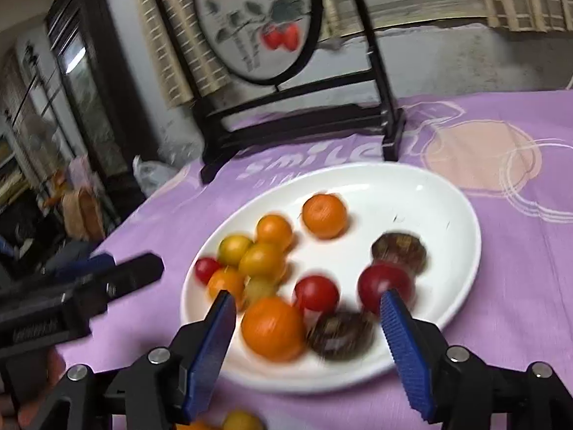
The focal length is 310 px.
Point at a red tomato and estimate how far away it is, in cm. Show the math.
Position in the image: (378, 278)
Edge pixels: (359, 295), (410, 275)
Size in pixels = sqrt((410 - 359)**2 + (295 - 275)**2) = 55 px
True size ~ 3.5 cm
Distance = focal length * true size / size in pixels = 310 * 3.5 / 55 = 19.7 cm
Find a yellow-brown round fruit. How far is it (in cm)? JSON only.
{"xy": [241, 427], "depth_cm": 14.8}
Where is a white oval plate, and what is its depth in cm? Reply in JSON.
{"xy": [384, 197], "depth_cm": 30.5}
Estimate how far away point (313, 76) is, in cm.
106.2
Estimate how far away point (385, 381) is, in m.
0.167
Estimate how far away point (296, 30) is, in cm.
35.8
